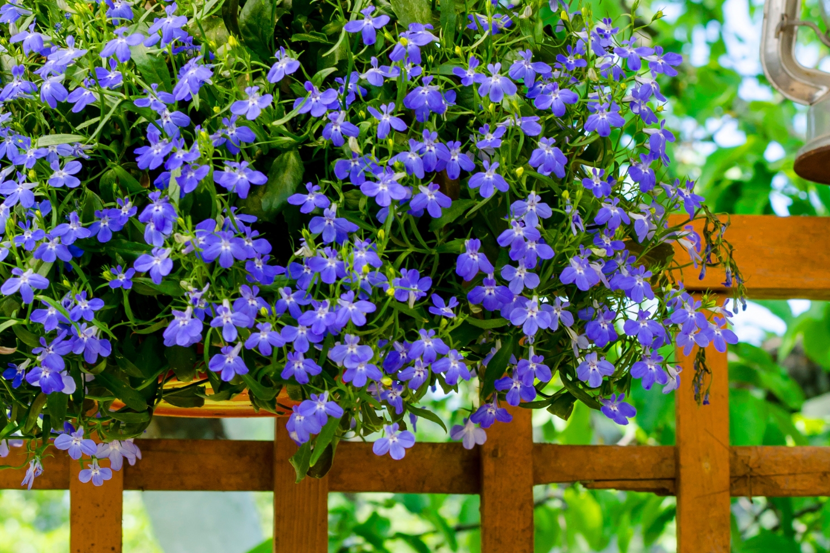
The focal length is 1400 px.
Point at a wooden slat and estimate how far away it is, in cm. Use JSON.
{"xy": [202, 465], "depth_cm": 79.2}
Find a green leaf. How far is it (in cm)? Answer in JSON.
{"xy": [258, 20], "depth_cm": 58.9}
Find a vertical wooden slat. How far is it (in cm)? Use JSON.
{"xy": [702, 462], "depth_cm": 82.5}
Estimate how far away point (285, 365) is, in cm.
55.5
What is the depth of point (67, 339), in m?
0.57
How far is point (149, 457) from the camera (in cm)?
78.8
